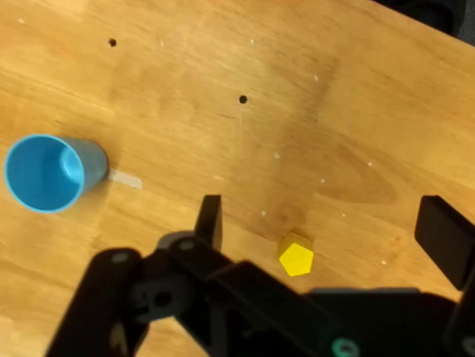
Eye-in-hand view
> Of the blue cup or the yellow cube at (296, 259), which one would someone be wrong to call the one on the left in this photo?
the yellow cube
> If this photo were mirrored horizontally, which would appear on the right, the blue cup or the yellow cube at (296, 259)?
the blue cup
